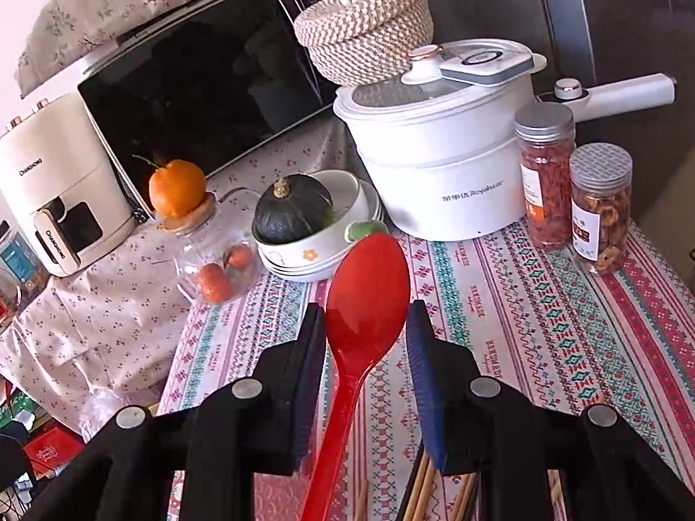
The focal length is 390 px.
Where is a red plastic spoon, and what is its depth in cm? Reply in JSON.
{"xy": [367, 297], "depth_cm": 12.3}
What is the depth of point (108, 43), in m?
0.420
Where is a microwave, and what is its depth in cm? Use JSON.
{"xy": [210, 81], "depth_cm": 53.2}
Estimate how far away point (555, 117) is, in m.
0.312
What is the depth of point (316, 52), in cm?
43.5
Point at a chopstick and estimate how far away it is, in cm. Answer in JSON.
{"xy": [361, 510], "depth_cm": 24.0}
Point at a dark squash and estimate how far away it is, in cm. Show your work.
Location: (294, 209)
Edge pixels: (253, 218), (331, 197)
Span in pixels = sqrt((331 - 253)^2 + (218 - 197)^2) = 81 px
Actual span: about 10.0 cm
Distance = focal length * actual span / span in pixels = 390 * 10.0 / 81 = 48.1 cm
